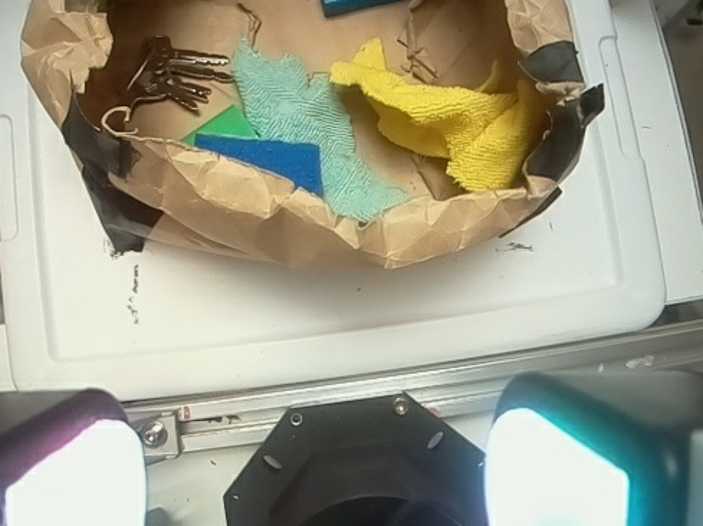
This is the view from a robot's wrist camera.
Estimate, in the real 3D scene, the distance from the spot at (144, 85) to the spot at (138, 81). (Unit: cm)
Roughly 0.5 cm.
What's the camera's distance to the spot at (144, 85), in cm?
Roughly 28.2 cm.
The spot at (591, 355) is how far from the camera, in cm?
Roughly 31.8 cm.
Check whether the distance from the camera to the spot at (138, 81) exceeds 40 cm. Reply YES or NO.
NO.
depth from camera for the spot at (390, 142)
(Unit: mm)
Roughly 292 mm.
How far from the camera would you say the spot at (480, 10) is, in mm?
Roughly 297 mm.
